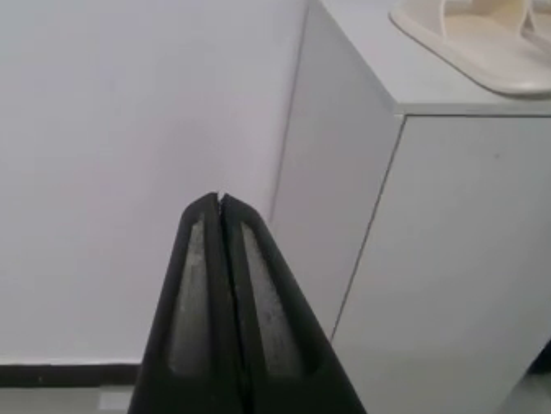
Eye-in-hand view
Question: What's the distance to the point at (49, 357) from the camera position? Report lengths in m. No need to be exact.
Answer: approx. 0.84 m

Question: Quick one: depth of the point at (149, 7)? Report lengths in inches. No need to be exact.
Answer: approx. 23 in

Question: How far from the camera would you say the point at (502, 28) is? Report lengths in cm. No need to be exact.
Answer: approx. 48 cm

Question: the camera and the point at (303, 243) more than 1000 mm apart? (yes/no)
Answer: no

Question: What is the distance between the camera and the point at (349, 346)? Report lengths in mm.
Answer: approx. 561 mm

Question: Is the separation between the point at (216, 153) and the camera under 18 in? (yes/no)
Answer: no

